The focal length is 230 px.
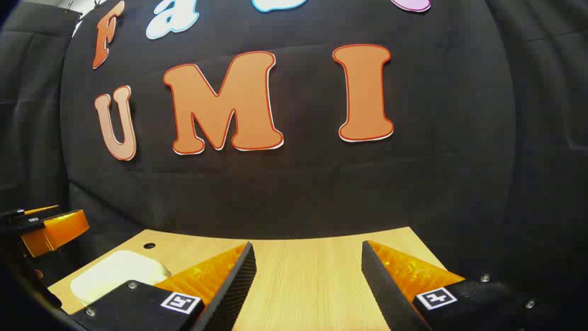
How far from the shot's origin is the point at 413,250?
57.3 cm

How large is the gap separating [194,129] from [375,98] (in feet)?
1.756

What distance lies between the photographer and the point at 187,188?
0.720 meters

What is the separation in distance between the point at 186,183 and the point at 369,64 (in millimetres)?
707

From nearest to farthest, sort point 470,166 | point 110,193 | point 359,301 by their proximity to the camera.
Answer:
point 359,301 → point 470,166 → point 110,193

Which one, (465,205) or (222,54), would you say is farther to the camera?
(465,205)

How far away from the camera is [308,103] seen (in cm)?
58.6

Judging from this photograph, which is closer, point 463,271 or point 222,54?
point 222,54

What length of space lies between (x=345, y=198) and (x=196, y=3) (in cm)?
86.0

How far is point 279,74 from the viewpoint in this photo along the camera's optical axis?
56.2 cm

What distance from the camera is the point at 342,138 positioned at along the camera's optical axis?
61.5cm

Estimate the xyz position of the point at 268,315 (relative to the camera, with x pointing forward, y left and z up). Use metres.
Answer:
(0.403, 0.059, -0.381)

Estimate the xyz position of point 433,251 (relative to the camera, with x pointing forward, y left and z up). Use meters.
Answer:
(0.714, -0.535, -0.396)

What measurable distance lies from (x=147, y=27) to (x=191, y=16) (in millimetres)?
199

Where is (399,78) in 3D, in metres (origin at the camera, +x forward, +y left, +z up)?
(0.543, -0.294, 0.271)

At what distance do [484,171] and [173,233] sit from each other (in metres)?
1.214

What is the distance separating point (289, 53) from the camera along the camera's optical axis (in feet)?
1.772

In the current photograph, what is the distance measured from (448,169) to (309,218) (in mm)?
493

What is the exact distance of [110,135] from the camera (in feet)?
2.192

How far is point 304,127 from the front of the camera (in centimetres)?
61.0

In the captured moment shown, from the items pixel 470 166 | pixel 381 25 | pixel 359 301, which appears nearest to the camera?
pixel 359 301

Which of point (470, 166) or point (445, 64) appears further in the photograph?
point (470, 166)

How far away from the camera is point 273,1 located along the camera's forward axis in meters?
0.489
